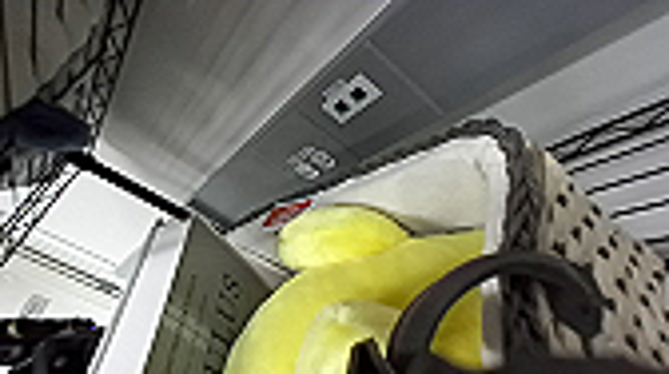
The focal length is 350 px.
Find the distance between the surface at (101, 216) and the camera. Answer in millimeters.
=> 991mm
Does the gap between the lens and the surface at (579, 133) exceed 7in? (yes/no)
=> yes
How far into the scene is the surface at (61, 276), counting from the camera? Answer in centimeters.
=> 234.1cm
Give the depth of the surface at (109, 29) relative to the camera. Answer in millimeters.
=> 397mm
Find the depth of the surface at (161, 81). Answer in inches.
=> 20.4in
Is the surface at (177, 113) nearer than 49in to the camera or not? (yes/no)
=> yes
